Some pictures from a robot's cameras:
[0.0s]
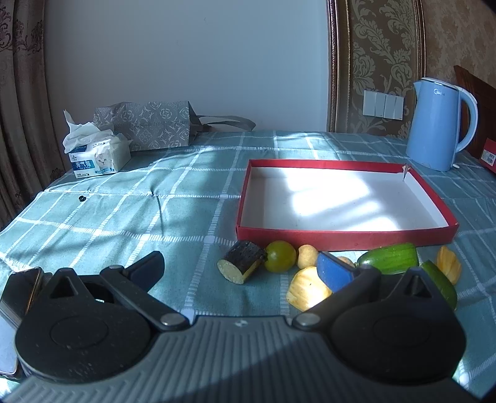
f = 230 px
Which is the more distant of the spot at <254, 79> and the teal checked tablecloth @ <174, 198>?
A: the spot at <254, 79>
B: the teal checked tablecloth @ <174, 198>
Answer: A
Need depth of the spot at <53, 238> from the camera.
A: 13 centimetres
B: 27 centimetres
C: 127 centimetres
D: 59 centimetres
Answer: B
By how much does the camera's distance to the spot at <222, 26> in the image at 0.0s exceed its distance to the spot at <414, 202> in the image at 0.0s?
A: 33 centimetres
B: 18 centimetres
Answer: A
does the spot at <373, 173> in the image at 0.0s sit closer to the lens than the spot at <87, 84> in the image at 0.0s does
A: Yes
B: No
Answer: A
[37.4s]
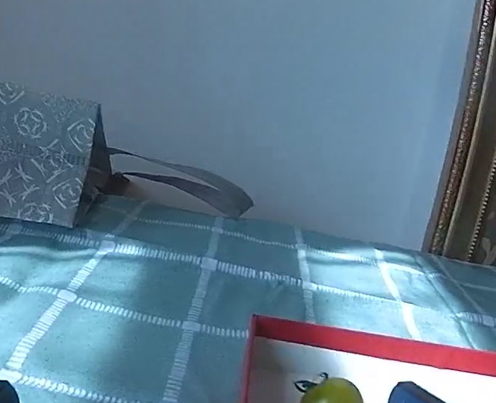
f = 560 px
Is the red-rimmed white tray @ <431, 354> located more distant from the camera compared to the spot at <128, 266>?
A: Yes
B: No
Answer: B
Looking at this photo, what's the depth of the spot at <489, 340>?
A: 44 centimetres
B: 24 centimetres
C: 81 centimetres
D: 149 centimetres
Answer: A
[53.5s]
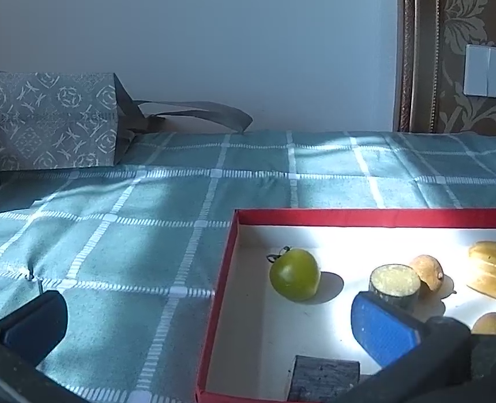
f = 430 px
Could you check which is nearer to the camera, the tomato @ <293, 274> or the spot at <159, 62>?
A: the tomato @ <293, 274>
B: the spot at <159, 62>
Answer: A
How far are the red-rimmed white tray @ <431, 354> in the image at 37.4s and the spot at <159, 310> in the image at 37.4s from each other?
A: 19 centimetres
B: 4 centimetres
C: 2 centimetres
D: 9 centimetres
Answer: A
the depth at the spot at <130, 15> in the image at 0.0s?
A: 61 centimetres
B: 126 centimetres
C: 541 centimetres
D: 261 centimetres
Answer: A
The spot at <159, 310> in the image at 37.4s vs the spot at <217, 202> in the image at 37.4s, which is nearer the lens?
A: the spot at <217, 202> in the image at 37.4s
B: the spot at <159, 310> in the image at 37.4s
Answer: B
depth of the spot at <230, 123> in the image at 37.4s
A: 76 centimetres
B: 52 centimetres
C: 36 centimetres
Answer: A
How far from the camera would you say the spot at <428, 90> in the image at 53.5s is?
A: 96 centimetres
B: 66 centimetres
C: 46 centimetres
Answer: B
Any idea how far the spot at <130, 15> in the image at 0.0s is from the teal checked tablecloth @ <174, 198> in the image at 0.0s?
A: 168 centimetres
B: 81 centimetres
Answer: B
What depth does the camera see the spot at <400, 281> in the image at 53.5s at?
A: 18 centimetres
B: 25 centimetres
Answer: B
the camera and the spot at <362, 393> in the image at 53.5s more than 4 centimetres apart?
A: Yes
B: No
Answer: A
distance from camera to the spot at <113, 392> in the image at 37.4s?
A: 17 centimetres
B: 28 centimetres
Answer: B
